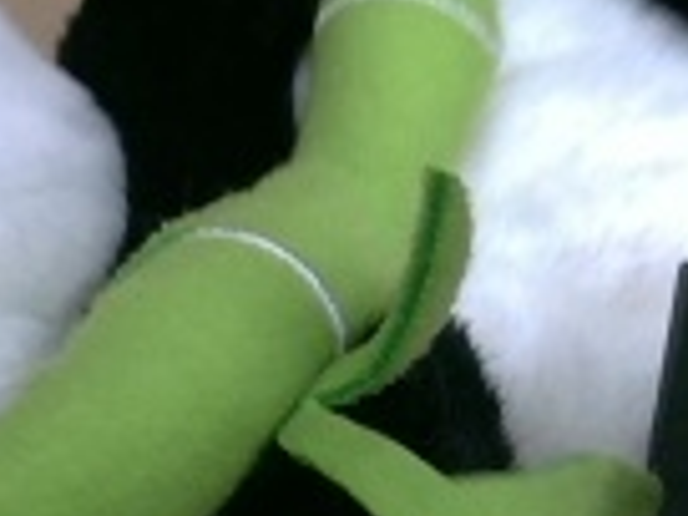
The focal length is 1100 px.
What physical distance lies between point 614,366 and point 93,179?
61mm

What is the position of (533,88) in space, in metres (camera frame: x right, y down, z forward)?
(0.021, -0.020, 0.136)

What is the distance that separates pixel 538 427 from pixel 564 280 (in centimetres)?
1.6

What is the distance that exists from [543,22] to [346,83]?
0.101 ft

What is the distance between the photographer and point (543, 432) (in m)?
0.12

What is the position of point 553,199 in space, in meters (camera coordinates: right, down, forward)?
(0.022, -0.006, 0.128)

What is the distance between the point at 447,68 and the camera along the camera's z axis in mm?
127

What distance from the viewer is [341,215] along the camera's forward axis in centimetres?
11.2

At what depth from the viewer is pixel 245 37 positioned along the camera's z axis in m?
0.14

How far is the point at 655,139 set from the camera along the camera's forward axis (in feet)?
0.43

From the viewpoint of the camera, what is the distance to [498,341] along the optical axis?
122mm

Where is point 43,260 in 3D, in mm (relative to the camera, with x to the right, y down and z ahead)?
(-34, 0, 119)

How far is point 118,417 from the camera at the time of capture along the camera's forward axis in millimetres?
96

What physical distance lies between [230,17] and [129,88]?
0.66 inches

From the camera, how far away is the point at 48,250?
12.0 cm

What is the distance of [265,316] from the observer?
103 mm
